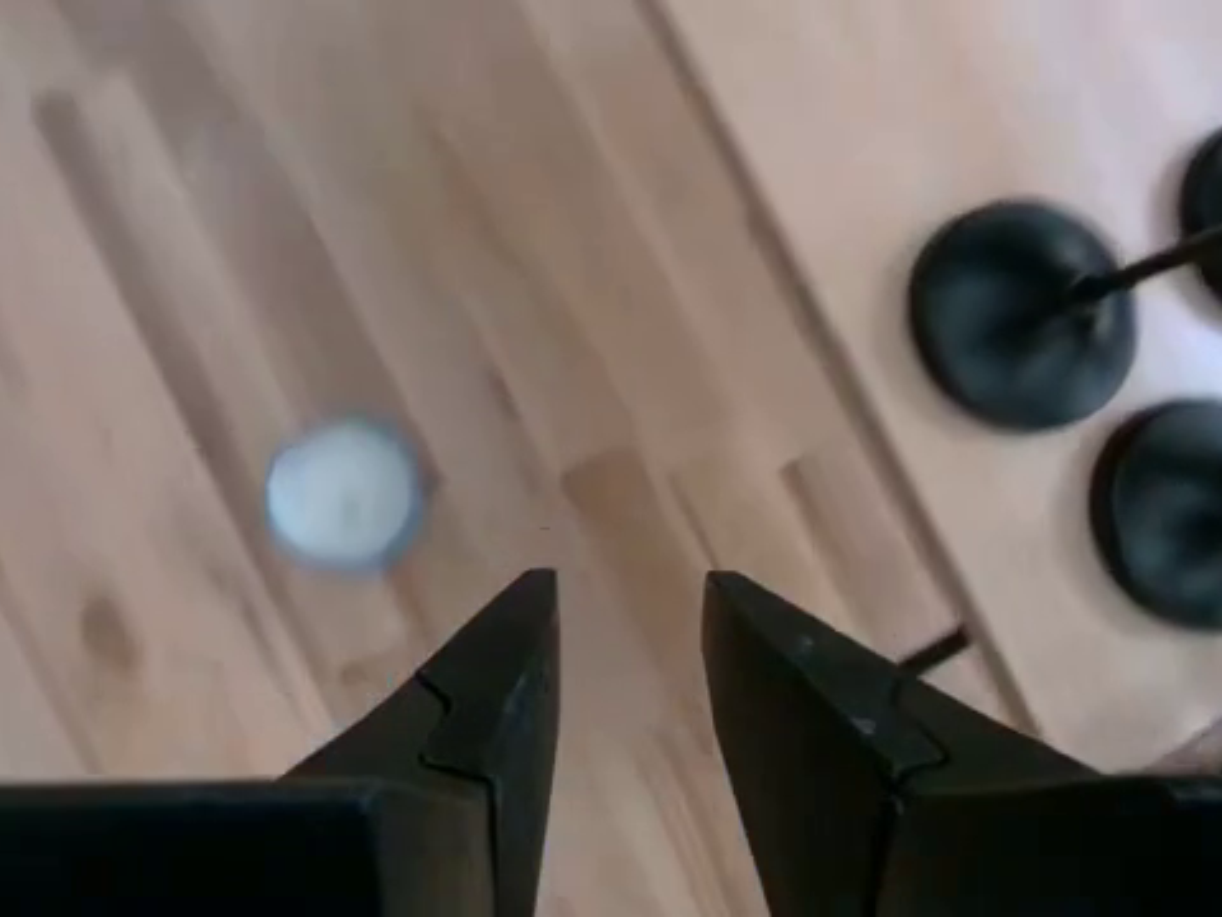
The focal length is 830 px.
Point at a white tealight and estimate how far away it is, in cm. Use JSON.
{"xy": [342, 480], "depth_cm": 32.9}
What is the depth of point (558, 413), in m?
0.373
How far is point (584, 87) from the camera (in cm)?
39.0
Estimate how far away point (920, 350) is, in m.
0.237
